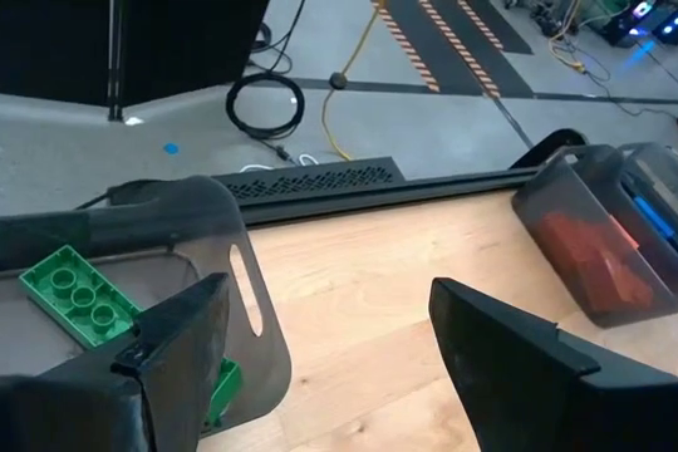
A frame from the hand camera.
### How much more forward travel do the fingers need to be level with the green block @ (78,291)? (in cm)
11.7 centimeters or so.

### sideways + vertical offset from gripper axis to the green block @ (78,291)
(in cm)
The gripper should go 13.9 centimeters to the left and 6.1 centimeters down.

